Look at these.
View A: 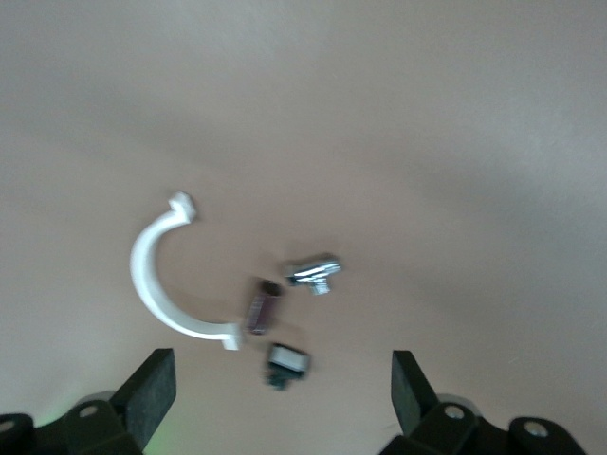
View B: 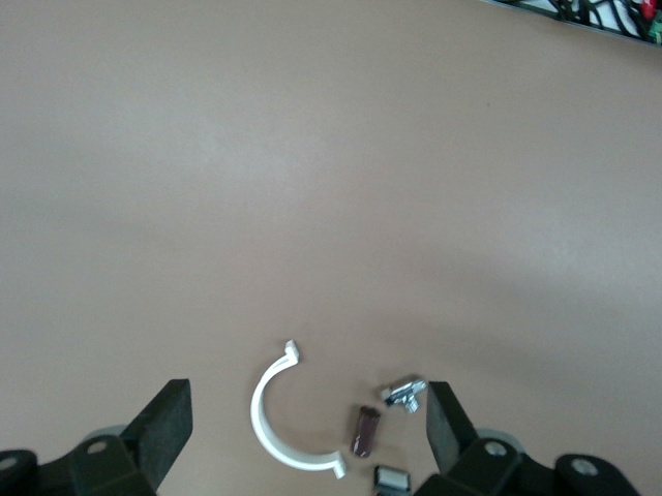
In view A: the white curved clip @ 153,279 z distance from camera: 45 cm
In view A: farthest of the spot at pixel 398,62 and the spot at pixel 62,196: the spot at pixel 62,196
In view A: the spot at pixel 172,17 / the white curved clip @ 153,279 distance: 29 cm
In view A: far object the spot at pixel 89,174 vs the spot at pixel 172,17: the spot at pixel 89,174
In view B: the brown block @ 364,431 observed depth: 54 cm
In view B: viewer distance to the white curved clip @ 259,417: 55 cm
